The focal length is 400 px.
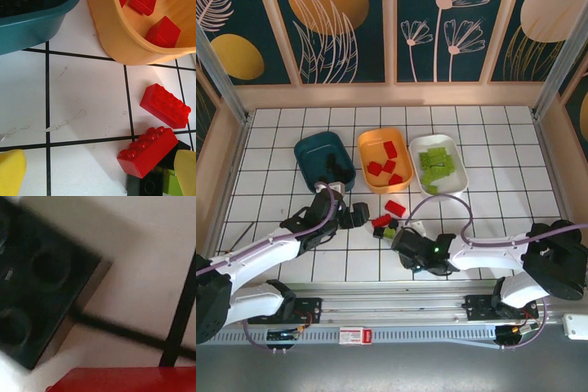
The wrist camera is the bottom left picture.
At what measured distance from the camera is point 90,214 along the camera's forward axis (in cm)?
10.8

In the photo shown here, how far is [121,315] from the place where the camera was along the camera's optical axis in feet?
0.351

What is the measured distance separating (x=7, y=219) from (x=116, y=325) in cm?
4.0

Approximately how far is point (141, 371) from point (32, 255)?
3.9cm

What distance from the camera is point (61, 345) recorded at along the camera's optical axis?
109 mm

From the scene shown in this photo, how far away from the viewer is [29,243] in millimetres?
90

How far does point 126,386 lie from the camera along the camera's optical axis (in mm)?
81

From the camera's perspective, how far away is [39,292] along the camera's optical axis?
3.54 inches

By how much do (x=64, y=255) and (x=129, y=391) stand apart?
0.032 metres

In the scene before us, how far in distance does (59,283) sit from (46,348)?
0.016 metres

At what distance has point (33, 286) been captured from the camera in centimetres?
8.9

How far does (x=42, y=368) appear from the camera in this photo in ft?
0.364

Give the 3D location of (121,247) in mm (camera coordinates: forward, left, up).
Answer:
(106, -6, 13)

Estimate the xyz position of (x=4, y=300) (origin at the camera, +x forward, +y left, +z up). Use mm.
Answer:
(92, 21, -1)

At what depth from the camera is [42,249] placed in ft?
0.287

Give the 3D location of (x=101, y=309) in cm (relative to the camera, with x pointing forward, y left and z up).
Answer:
(10.8, -0.1, -0.4)
